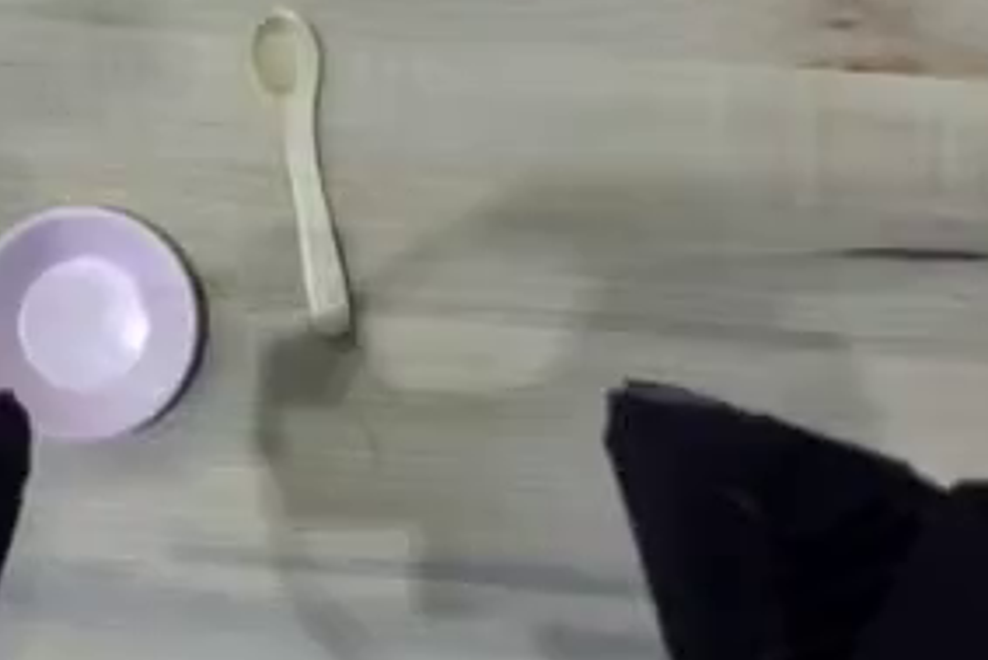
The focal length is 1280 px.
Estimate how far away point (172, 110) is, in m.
0.435
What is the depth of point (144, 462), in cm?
44.0
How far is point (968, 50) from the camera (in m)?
0.413
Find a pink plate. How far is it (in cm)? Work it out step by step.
Position in the image: (78, 295)
Edge pixels: (1, 239), (169, 407)
Apparent size = √((169 − 1)² + (407 − 239)²) = 238 px
Real size ≈ 8.0 cm
Distance from the camera = focal length × real size ÷ apparent size = 1280 × 8.0 ÷ 238 = 43.0 cm
